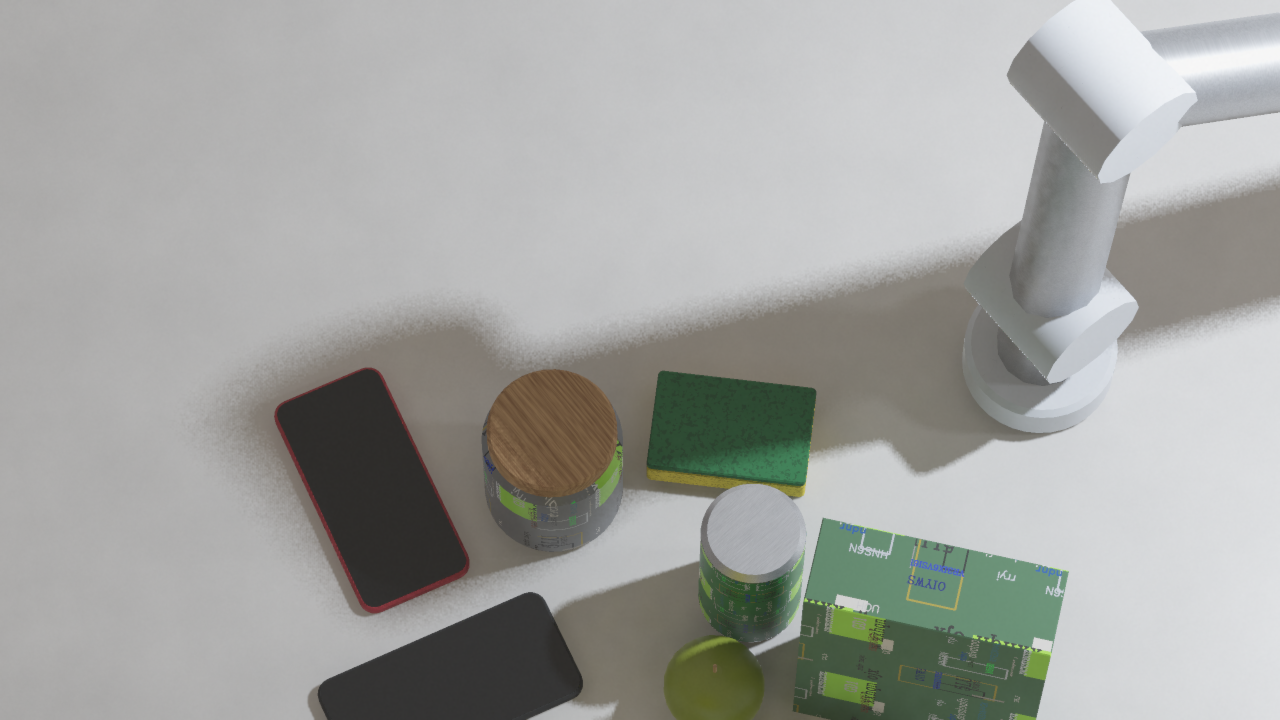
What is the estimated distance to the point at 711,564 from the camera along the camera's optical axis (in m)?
3.269

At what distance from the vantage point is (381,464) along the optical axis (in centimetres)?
340.9

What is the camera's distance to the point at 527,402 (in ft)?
10.877

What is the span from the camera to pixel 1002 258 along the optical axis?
130.32 inches

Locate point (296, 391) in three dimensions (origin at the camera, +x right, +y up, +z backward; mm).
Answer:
(-225, -21, -3436)

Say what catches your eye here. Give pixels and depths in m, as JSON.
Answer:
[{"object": "sponge", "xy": [730, 432], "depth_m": 3.398}, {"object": "phone", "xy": [371, 490], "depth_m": 3.402}]

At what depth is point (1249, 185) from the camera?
3.493 m

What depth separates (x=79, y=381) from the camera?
11.281 ft

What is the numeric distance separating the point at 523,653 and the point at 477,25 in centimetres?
45.0

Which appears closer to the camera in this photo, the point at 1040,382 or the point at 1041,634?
the point at 1041,634

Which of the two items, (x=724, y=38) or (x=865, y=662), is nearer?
(x=865, y=662)

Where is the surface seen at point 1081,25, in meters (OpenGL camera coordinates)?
(0.255, 0.193, -3.032)

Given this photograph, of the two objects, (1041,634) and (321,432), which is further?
(321,432)

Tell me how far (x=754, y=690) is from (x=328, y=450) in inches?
12.94

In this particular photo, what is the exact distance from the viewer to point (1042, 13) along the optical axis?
3.540 m

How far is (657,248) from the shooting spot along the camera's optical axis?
3.475 metres

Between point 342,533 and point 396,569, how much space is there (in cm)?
4.3

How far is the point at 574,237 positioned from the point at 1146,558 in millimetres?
434
